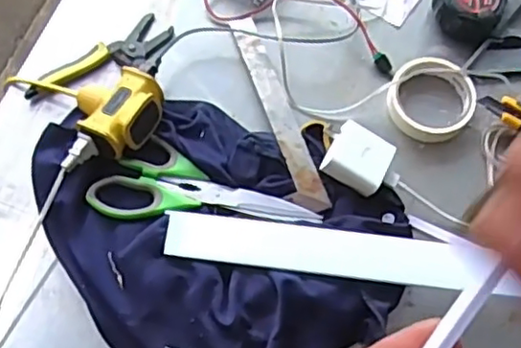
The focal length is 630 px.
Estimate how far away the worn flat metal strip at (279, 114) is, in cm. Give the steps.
Endpoints: (238, 19), (317, 212)
Actual size ≈ 22.2 cm
Size in the image = √((317 - 238)² + (212 - 19)²) = 209 px
Distance = focal length · actual size / size in the image = 630 · 22.2 / 209 = 66.9 cm
